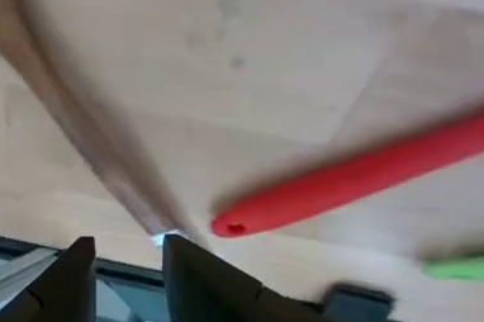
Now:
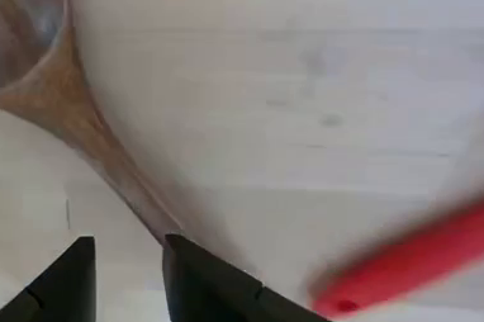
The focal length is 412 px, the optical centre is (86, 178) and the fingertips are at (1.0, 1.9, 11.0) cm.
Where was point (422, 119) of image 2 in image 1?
[320, 72]
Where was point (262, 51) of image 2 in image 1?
out of view
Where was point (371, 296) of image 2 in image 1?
[264, 222]
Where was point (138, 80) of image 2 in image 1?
[66, 0]
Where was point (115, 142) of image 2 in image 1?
[45, 56]
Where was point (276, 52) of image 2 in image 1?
out of view
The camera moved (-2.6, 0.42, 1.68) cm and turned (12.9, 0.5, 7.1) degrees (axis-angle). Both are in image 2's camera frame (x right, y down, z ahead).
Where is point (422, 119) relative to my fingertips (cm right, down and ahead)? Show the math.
In image 1: (320, 72)
Lens distortion: small
Corrected for the turn = (320, 72) rotated by (-12.9, -0.5, -7.1) degrees = (298, 141)
Disparity in x = 298 - 422 = -124 px
Pixels from centre = 298 - 86 = 212 px
Depth = (focal length * move right - pixels from centre * move ahead) / disparity = (412 * (-2.6) - 212 * 1.68) / (-124) = (-1071.2 - 356.16) / (-124) = -1427.36 / (-124) = 11.5 cm
Right of the camera = (x - centre x) * depth / focal length = (422 - 86) * 11.5 / 412 = 9.4 cm
Down from the camera = (y - centre y) * depth / focal length = (119 - 178) * 11.5 / 412 = -1.6 cm
From the fingertips = (right, down, depth) - fingertips = (9.4, -1.6, 11.5) - (1.0, 1.9, 11.0) = (8.4, -3.5, 0.5) cm
Between the fingers? no
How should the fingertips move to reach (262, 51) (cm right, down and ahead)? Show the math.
In image 1: out of view, so can't triangulate
Depth ~ 10.8 cm
Right of the camera = (x - centre x) * depth / focal length = (262 - 86) * 10.8 / 412 = 4.6 cm
Down from the camera = (y - centre y) * depth / focal length = (51 - 178) * 10.8 / 412 = -3.3 cm
From the fingertips = (right, down, depth) - fingertips = (4.6, -3.3, 10.8) - (1.0, 1.9, 11.0) = (3.6, -5.2, -0.2) cm
Between the fingers? no
